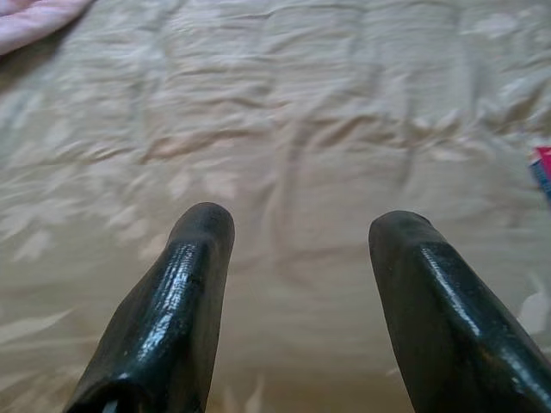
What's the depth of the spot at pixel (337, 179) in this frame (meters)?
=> around 0.336 m
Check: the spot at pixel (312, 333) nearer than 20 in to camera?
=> yep
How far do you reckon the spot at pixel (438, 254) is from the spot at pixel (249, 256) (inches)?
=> around 9.2 in
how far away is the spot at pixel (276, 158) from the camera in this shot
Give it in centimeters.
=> around 34.9 cm
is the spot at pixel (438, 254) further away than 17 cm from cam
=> nope
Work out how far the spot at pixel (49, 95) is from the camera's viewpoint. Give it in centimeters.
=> around 40.0 cm
